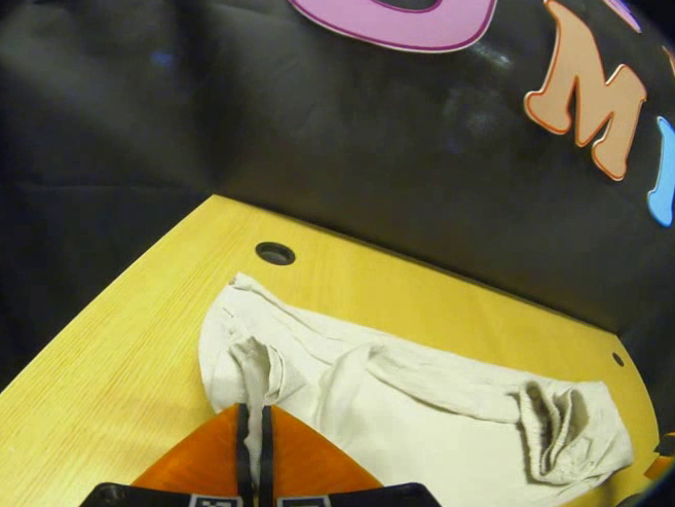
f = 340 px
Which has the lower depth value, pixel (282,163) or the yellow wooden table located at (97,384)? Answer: The yellow wooden table located at (97,384), by the look of it.
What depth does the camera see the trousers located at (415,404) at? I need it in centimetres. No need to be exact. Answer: Its depth is about 25cm.
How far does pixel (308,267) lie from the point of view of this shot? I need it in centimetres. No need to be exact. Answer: That's 41cm.
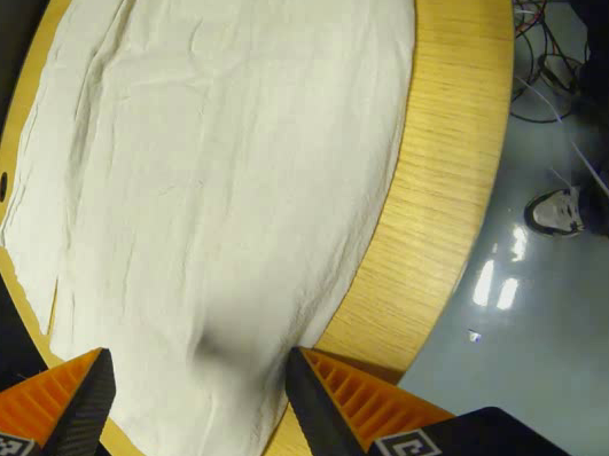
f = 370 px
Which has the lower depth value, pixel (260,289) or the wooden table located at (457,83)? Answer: The wooden table located at (457,83), by the look of it.
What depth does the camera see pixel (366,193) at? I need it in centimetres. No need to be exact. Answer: Its depth is about 13cm.
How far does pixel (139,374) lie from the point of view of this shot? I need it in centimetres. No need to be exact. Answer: That's 20cm.
